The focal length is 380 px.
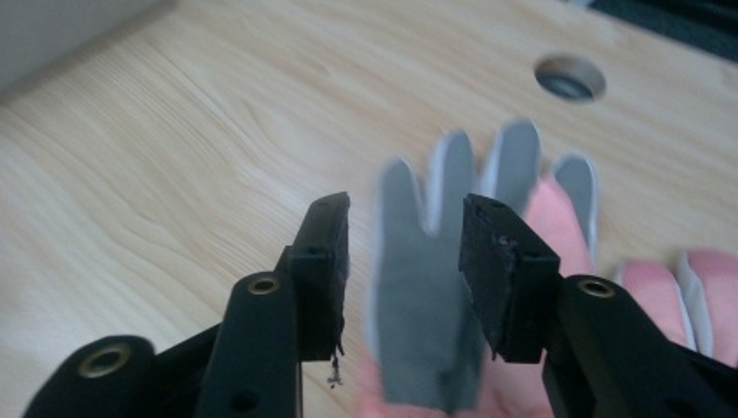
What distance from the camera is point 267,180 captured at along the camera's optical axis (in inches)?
8.90

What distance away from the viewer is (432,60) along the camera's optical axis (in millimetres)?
278

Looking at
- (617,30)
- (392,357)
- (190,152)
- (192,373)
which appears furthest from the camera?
(617,30)

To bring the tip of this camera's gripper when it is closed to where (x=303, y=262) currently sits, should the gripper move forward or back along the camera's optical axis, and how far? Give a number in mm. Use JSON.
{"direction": "back", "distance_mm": 36}

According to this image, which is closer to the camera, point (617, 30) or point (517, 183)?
point (517, 183)

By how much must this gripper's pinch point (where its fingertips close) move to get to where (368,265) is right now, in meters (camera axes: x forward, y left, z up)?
(0.086, 0.009, -0.021)

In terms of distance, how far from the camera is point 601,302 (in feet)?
0.216

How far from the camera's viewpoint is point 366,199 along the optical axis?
21.9 cm

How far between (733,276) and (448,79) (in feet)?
0.623

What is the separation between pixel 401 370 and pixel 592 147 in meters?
0.188

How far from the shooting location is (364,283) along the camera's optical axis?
0.194m

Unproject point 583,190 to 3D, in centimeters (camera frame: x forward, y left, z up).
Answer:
(18.5, -10.7, 0.9)

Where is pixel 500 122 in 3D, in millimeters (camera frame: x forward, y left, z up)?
(247, -87, 57)

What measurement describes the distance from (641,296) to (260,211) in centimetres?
19.4

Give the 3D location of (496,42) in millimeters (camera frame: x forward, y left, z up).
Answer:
(287, -99, 128)

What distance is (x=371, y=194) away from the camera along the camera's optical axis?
8.67 inches

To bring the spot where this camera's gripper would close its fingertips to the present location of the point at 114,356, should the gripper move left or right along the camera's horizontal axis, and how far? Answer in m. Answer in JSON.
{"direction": "left", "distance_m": 0.048}

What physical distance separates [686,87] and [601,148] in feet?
0.302

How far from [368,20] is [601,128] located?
0.191m

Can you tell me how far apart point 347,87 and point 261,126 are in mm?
65

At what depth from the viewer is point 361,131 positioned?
244 mm

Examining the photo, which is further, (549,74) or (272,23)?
(272,23)

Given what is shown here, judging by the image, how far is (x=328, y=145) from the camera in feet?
0.783

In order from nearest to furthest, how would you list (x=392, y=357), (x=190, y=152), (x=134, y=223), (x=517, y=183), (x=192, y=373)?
(x=192, y=373), (x=392, y=357), (x=517, y=183), (x=134, y=223), (x=190, y=152)

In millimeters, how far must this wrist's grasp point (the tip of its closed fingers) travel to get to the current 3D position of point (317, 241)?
37

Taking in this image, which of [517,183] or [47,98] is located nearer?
[517,183]

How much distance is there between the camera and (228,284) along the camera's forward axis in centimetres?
19.4
